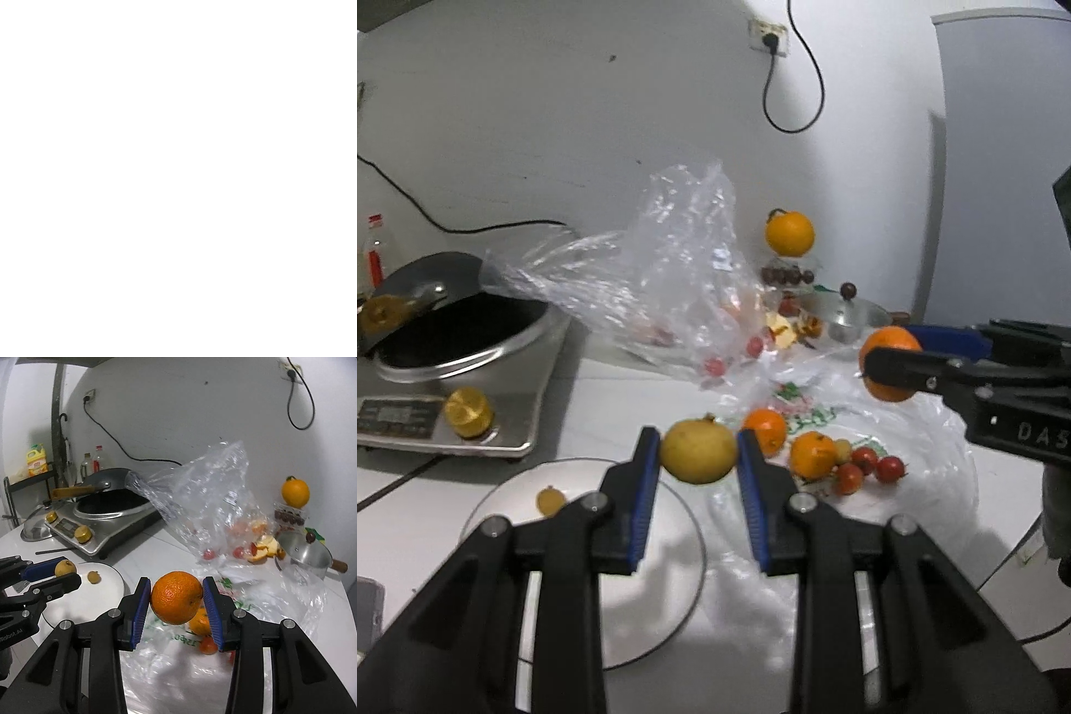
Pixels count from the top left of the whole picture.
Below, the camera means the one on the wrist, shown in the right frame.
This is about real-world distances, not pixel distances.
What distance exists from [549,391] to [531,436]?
0.184 metres

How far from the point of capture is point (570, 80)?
0.439 metres

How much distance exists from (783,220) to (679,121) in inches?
11.42

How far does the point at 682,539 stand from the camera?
21.0cm

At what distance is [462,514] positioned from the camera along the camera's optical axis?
8.30 inches

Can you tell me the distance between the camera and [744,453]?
0.352ft

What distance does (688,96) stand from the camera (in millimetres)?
525

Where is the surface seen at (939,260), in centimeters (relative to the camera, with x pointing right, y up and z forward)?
(51.7, 21.7, 62.0)

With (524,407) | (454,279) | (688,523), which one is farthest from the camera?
(454,279)

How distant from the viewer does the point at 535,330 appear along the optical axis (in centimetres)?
34.5

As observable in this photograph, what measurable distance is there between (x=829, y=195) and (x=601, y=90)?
56.2 centimetres

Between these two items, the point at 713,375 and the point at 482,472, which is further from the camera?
the point at 713,375

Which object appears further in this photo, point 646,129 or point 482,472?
point 646,129

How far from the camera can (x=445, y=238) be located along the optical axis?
490mm

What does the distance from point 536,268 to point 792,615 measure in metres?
0.492

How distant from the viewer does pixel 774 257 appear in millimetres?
622

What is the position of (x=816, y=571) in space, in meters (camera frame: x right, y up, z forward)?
(0.021, -0.043, 0.056)
